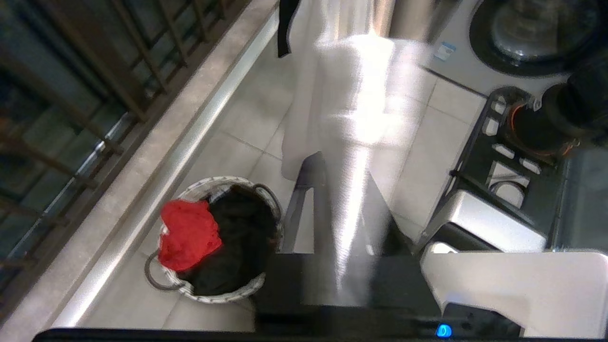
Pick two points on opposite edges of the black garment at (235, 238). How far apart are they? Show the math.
Actual span ≈ 32.2 cm
Endpoints: (211, 295), (256, 193)
Span in the image = √((256 − 211)² + (295 − 193)²) = 111 px
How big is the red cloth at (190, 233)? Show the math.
Actual span ≈ 18.9 cm
Endpoints: (188, 269), (192, 203)
Span in the image = √((192 − 188)² + (269 − 203)²) = 66 px
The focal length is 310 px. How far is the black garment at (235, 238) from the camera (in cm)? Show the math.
Depth = focal length × actual span / span in the image = 310 × 32.2 / 111 = 89.9 cm
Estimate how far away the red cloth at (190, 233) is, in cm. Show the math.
Depth = focal length × actual span / span in the image = 310 × 18.9 / 66 = 88.8 cm
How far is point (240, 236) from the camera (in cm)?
93.7
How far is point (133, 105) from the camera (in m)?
0.912
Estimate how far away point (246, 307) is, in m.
1.174
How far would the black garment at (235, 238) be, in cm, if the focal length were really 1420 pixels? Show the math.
Depth = focal length × actual span / span in the image = 1420 × 32.2 / 111 = 411.9 cm
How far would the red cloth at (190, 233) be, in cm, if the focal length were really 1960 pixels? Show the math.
Depth = focal length × actual span / span in the image = 1960 × 18.9 / 66 = 561.3 cm
